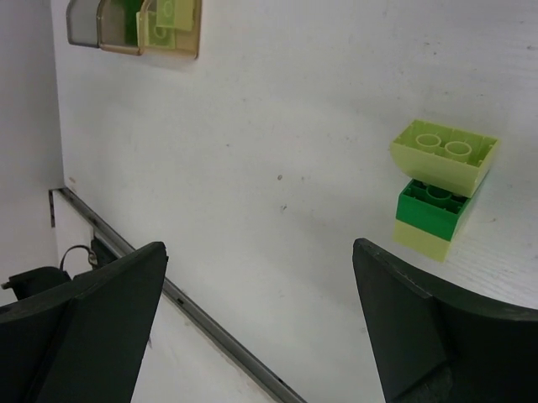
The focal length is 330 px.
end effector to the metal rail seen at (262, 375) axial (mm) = 8
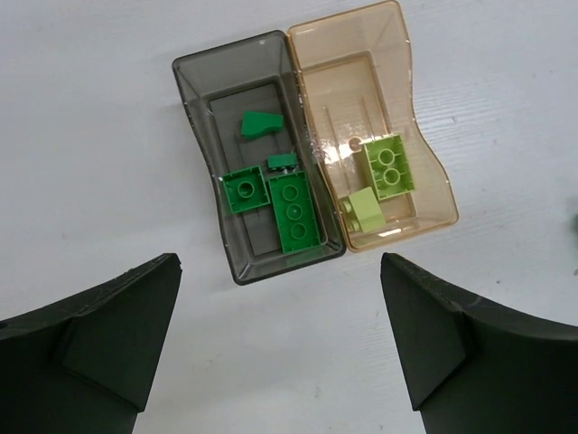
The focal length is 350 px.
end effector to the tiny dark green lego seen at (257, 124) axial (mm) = 159
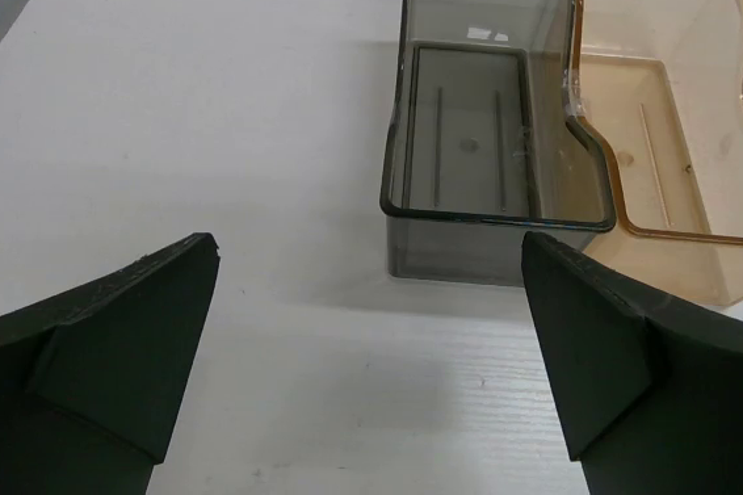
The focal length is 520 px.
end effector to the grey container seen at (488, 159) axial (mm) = 94
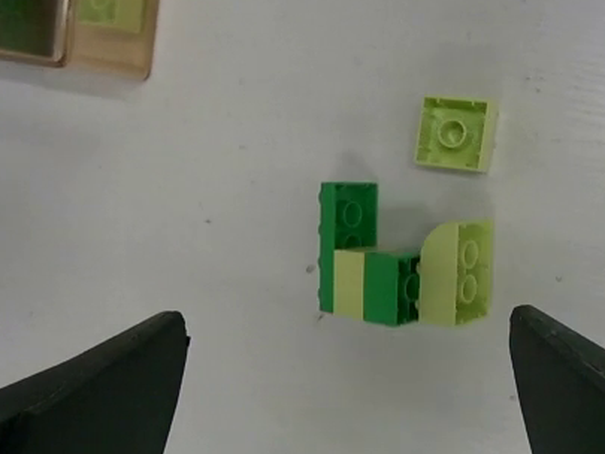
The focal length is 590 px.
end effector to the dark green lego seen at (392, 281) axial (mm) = 75
